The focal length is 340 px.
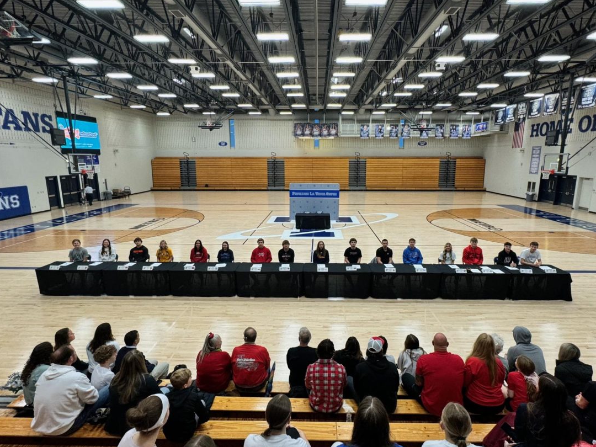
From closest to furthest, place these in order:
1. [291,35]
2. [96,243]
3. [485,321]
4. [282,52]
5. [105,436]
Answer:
[105,436], [485,321], [291,35], [96,243], [282,52]

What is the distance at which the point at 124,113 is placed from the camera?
27632mm

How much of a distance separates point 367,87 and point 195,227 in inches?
554

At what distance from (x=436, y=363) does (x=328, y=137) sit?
2551cm

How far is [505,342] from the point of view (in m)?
6.02

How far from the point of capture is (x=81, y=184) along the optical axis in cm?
2298

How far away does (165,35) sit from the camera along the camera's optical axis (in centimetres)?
1063

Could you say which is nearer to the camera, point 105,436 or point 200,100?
point 105,436

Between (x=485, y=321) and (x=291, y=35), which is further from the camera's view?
(x=291, y=35)

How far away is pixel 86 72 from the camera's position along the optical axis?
19238mm

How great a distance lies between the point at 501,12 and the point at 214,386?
13.9 meters

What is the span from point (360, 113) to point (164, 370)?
1120 inches

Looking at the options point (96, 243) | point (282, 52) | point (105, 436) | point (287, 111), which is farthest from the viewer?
point (287, 111)

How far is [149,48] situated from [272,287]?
10.4 meters

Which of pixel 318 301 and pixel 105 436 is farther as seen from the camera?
pixel 318 301

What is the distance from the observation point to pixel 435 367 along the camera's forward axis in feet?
11.4

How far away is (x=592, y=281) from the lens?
28.5 feet

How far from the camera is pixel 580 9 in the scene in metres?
10.7

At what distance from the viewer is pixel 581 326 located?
21.1ft

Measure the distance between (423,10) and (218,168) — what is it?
23.6 m

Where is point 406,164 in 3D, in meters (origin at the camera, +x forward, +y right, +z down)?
(30.40, 9.82, -5.34)

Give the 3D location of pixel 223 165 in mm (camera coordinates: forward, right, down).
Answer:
(31315, -6721, -5289)

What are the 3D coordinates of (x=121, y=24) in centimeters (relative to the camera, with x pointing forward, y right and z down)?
(1247, -632, -714)
